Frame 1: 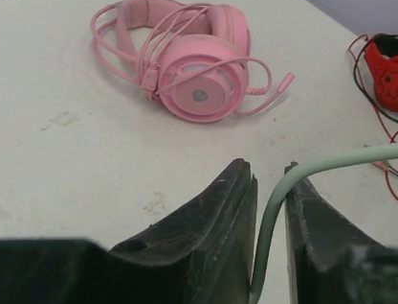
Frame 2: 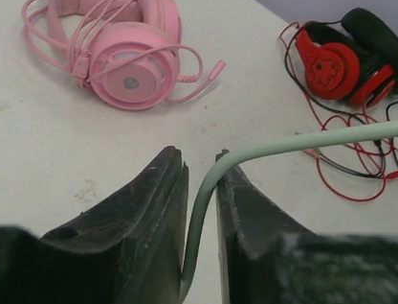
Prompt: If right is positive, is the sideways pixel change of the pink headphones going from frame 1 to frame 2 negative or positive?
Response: negative

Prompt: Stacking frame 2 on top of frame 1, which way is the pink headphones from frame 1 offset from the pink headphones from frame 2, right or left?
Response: right

